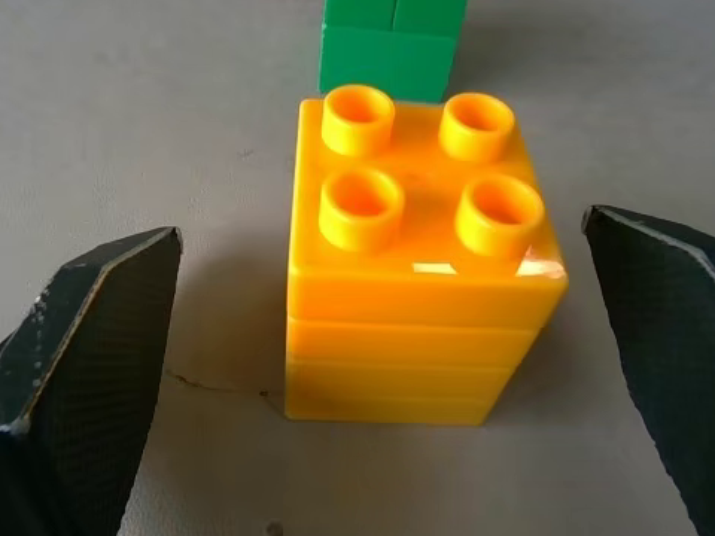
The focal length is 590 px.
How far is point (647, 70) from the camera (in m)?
0.16
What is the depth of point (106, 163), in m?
0.12
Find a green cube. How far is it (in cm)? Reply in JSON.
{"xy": [408, 66], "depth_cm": 13.8}
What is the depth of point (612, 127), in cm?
14.1
